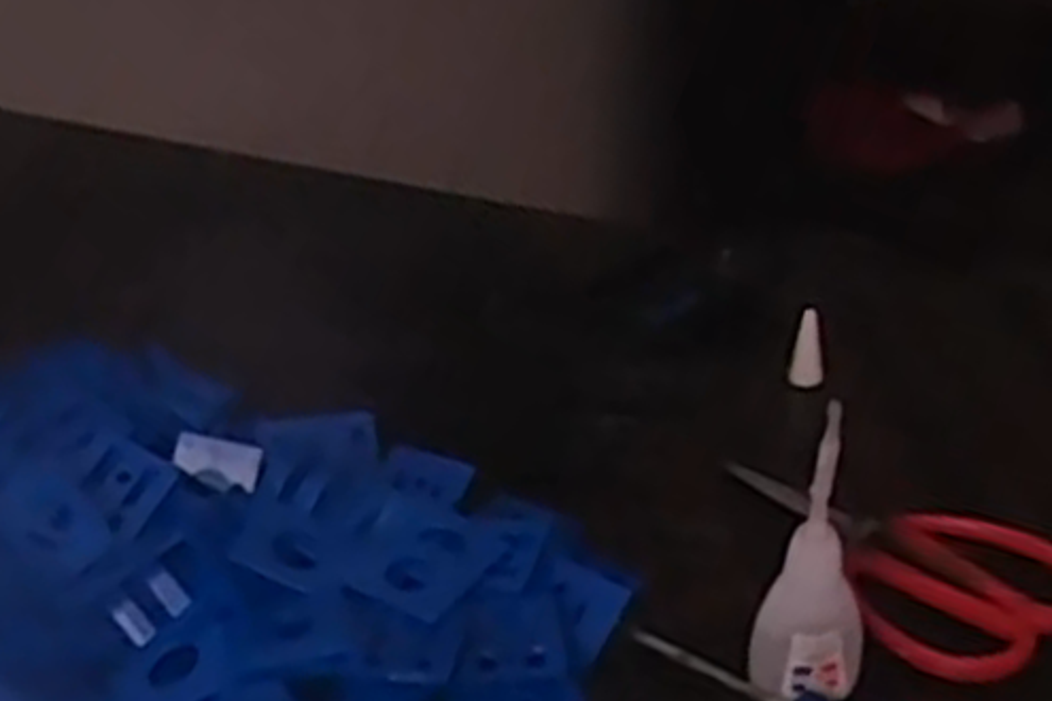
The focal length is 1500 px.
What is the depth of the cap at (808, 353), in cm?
63.5
